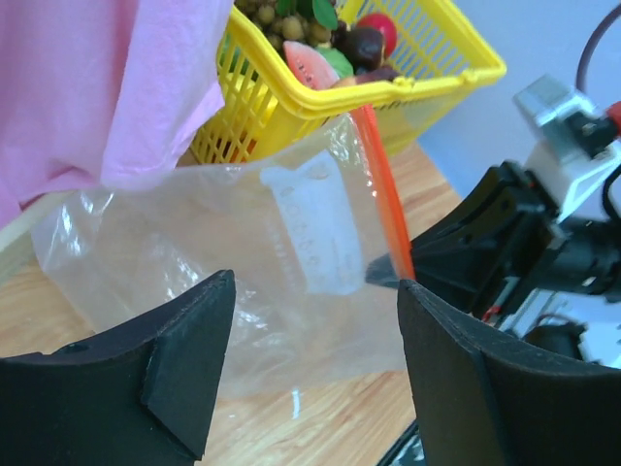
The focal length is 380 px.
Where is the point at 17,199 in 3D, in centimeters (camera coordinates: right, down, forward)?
(-28.2, -3.5, 35.3)

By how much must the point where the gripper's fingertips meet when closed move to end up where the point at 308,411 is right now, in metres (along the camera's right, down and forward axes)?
(-0.009, 0.177, 0.273)

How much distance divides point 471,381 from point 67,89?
13.00 inches

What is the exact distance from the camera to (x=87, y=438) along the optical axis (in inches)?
2.39

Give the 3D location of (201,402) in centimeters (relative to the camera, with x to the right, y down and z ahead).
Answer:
(-3.4, 5.0, 11.3)

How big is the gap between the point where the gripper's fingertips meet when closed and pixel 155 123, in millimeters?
156

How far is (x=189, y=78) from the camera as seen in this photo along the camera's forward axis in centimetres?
23.3

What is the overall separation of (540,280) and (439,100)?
14.38 inches

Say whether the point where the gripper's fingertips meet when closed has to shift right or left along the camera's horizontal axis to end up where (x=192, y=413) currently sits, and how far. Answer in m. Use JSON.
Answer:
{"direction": "left", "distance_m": 0.034}

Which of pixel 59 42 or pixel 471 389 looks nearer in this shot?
pixel 471 389

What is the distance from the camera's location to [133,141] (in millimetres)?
242

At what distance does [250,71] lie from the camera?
0.345 metres

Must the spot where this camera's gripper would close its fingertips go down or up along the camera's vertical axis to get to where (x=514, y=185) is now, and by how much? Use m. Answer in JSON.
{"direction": "up", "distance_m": 0.051}

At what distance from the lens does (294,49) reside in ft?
1.553

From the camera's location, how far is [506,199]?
0.769ft

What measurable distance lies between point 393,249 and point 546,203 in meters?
0.099

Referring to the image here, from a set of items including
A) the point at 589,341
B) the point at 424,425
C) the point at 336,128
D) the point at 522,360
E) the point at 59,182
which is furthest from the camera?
the point at 589,341

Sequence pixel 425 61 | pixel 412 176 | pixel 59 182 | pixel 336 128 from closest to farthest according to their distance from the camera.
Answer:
1. pixel 336 128
2. pixel 59 182
3. pixel 425 61
4. pixel 412 176

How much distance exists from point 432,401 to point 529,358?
38mm

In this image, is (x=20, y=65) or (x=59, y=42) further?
(x=20, y=65)

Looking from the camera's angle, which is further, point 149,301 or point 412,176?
point 412,176

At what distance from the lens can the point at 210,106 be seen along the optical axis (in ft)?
0.985

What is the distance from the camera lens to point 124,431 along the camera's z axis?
2.70 inches

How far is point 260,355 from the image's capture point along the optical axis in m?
0.418

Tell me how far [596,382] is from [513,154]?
0.810 m

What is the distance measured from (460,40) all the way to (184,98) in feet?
1.722

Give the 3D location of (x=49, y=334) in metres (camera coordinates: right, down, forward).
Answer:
(-0.247, 0.091, 0.346)
